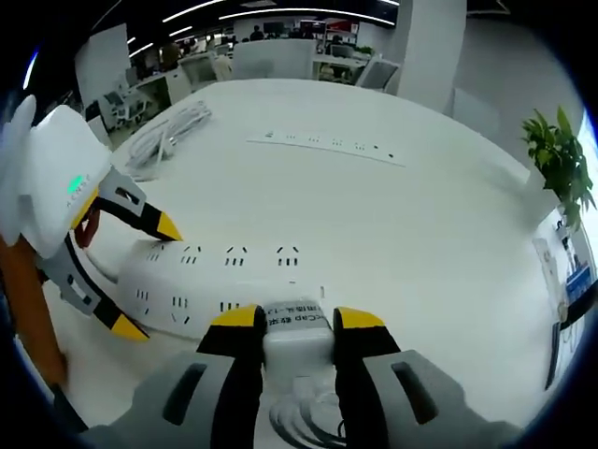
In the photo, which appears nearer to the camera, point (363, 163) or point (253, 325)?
point (253, 325)

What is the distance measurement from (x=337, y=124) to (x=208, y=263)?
370 millimetres

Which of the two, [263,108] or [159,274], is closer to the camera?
[159,274]

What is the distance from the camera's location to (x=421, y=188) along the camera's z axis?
0.878ft

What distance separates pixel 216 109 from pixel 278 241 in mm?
459

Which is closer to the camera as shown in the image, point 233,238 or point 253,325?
point 253,325

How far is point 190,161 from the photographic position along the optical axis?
0.290 metres

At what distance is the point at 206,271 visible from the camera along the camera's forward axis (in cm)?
15.1

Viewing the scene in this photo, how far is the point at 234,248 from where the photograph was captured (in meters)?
0.178

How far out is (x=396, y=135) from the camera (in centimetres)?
37.6

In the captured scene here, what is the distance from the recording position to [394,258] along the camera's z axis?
19.4 cm

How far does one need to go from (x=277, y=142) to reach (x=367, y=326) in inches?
12.37

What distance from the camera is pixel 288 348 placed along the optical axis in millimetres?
78

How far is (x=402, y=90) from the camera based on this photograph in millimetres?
1643

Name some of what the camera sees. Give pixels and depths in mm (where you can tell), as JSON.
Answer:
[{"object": "potted plant", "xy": [561, 159]}, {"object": "charger", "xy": [297, 329], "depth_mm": 86}]

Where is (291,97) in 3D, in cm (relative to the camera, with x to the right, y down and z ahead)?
(-2.1, -37.0, 48.9)

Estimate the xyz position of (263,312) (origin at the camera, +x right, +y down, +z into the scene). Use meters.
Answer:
(-0.020, 0.050, 0.104)

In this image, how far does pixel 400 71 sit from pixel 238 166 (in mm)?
2366
